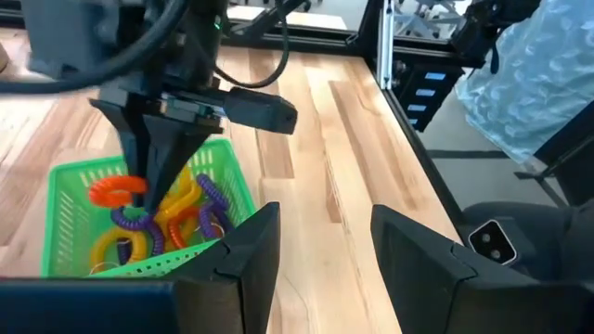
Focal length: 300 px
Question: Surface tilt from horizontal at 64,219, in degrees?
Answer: 77°.

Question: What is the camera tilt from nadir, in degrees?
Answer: 43°.

